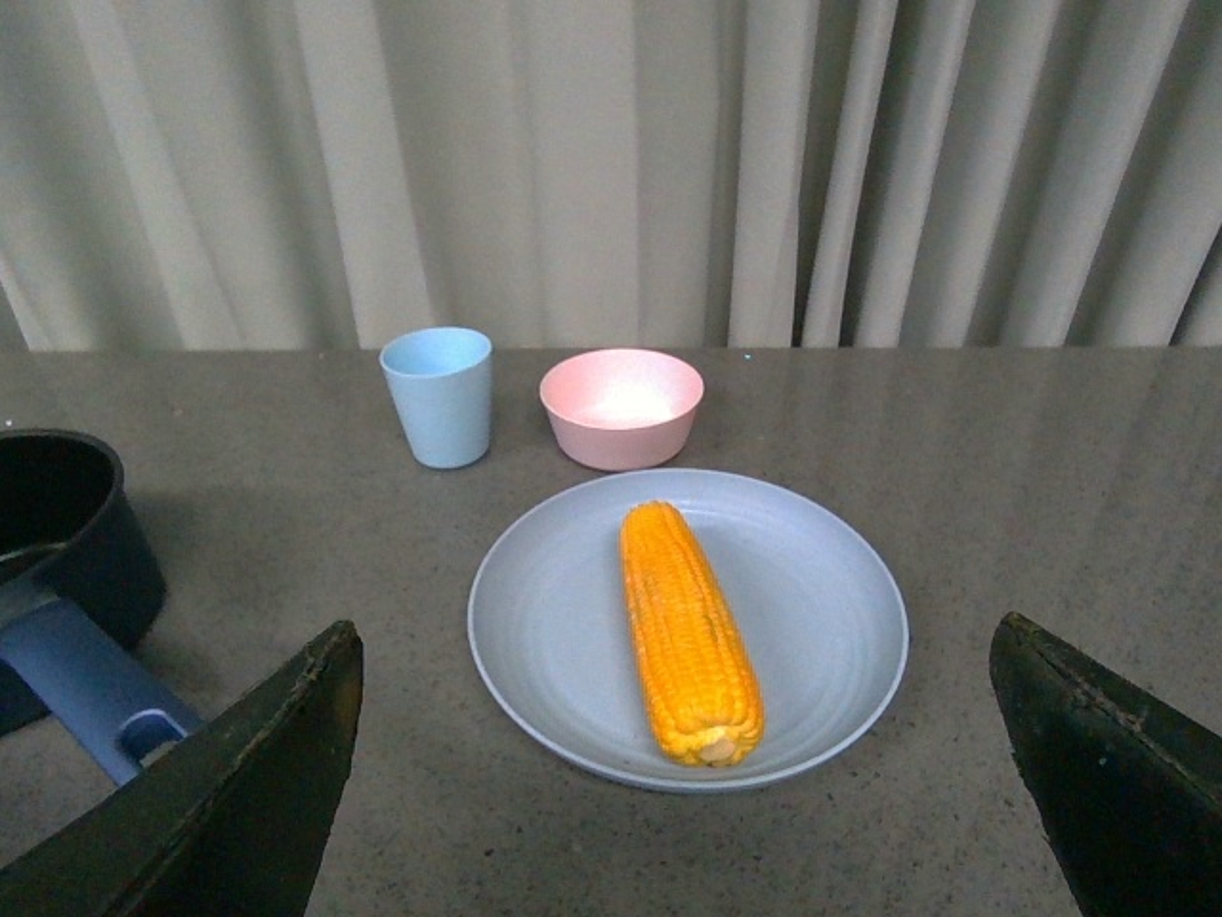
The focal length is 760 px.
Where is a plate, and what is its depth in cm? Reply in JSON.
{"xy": [816, 602], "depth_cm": 41.7}
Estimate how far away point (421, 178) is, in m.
0.626
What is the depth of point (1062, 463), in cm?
54.4
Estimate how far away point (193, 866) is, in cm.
6.5
